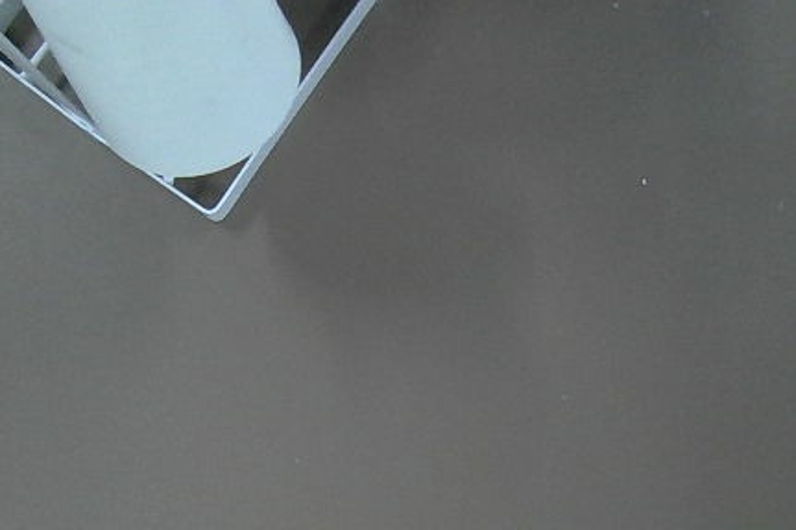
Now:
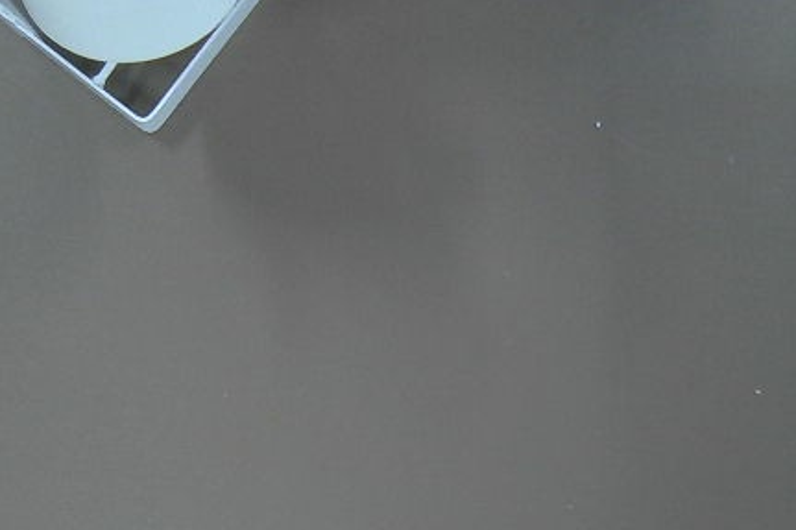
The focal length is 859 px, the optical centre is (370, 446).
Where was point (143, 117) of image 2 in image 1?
[210, 209]
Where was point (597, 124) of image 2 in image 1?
[642, 182]
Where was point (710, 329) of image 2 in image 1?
[767, 373]
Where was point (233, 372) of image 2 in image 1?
[303, 438]
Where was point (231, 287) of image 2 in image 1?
[298, 359]
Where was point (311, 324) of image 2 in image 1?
[374, 389]
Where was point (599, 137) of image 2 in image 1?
[644, 194]
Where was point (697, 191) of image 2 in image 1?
[746, 239]
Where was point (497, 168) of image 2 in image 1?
[546, 231]
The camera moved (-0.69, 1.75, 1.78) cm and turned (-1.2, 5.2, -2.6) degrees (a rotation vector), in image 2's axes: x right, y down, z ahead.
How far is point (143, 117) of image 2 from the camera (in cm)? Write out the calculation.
Match in image 1: (210, 209)
Lens distortion: small
With the camera's turn undone = (210, 209) rotated by (1.2, -5.2, 2.6) degrees = (138, 175)
Shift in y = 175 - 117 = 58 px
Pixels from centre = 175 - 446 = -271 px
Depth = (focal length * move down - pixels from centre * move ahead) / shift = (859 * 1.75 - (-271) * 1.78) / 58 = (1503.25 - (-482.38)) / 58 = 1985.63 / 58 = 34.2 cm
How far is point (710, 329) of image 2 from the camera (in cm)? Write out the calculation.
Match in image 1: (767, 373)
Lens distortion: small
With the camera's turn undone = (767, 373) rotated by (1.2, -5.2, 2.6) degrees = (680, 374)
Shift in y = 374 - 329 = 45 px
Pixels from centre = 374 - 446 = -72 px
Depth = (focal length * move down - pixels from centre * move ahead) / shift = (859 * 1.75 - (-72) * 1.78) / 45 = (1503.25 - (-128.16)) / 45 = 1631.41 / 45 = 36.3 cm
